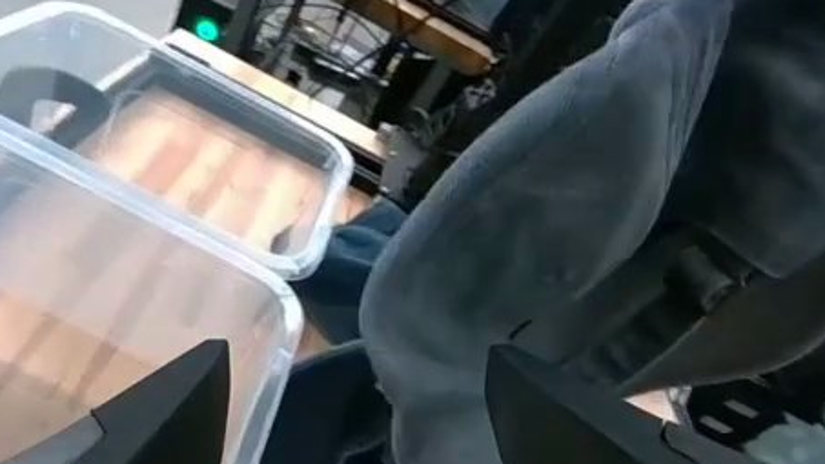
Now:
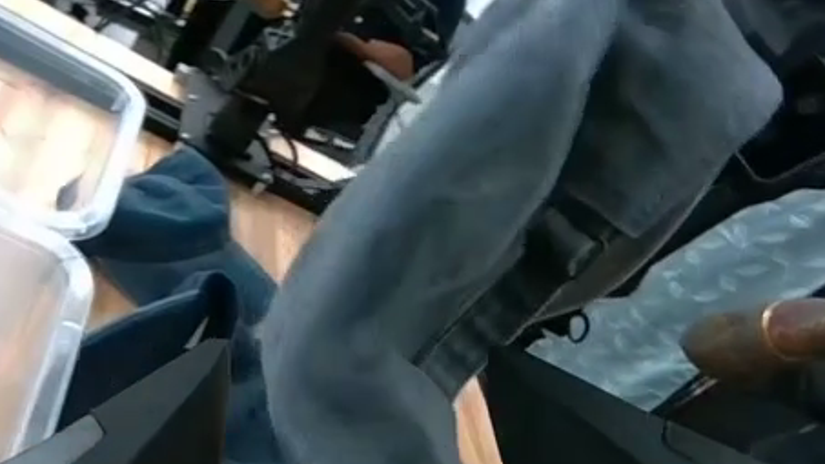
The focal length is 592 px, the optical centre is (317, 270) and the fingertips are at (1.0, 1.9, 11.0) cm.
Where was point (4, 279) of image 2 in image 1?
[229, 310]
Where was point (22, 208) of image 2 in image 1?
[246, 249]
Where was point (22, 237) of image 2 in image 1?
[247, 273]
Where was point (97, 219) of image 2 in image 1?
[307, 262]
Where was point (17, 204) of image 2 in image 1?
[242, 246]
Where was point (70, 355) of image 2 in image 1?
[281, 378]
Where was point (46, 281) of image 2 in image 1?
[264, 313]
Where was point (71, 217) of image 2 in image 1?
[285, 260]
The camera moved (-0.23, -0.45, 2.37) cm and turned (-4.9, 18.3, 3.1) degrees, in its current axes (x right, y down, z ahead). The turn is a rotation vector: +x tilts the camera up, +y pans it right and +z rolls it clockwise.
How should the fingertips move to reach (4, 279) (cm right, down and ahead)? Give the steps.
In image 1: (229, 310)
Lens distortion: small, but the parallax is too slight for a reliable depth
Depth ≈ 28.7 cm
Right of the camera = (x − centre x) × depth ÷ focal length = (4 − 317) × 28.7 ÷ 592 = -15.2 cm
Down from the camera = (y − centre y) × depth ÷ focal length = (279 − 270) × 28.7 ÷ 592 = 0.4 cm
From the fingertips = (right, down, depth) − fingertips = (-15.2, 0.4, 28.7) − (1.0, 1.9, 11.0) = (-16.2, -1.5, 17.7) cm
Between the fingers? no
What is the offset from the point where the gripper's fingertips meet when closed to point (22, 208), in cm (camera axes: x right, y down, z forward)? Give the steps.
In image 1: (246, 249)
Lens distortion: small, but the parallax is too slight for a reliable depth
Depth ≈ 28.1 cm
Right of the camera = (x − centre x) × depth ÷ focal length = (22 − 317) × 28.1 ÷ 592 = -14.0 cm
Down from the camera = (y − centre y) × depth ÷ focal length = (208 − 270) × 28.1 ÷ 592 = -2.9 cm
From the fingertips = (right, down, depth) − fingertips = (-14.0, -2.9, 28.1) − (1.0, 1.9, 11.0) = (-15.0, -4.8, 17.1) cm
Between the fingers? no
